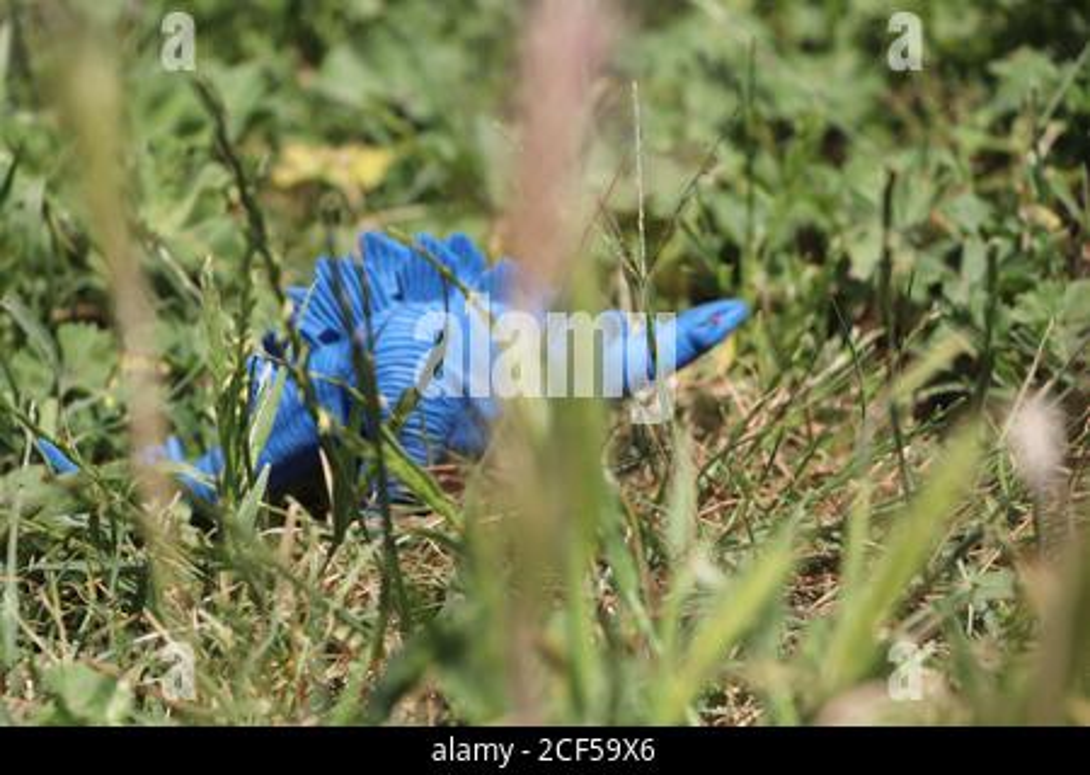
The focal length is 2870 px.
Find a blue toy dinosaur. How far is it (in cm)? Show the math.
Pixel: (417, 354)
Endpoints: (39, 441), (737, 301)
Apparent span = √((737 − 39)² + (441 − 301)²) = 712 px
Actual span ≈ 15.0 cm
Depth = focal length × actual span / apparent span = 2870 × 15.0 / 712 = 60.5 cm
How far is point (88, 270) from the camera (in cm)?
70.8
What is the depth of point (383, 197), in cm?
78.4
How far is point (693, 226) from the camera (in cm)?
70.8
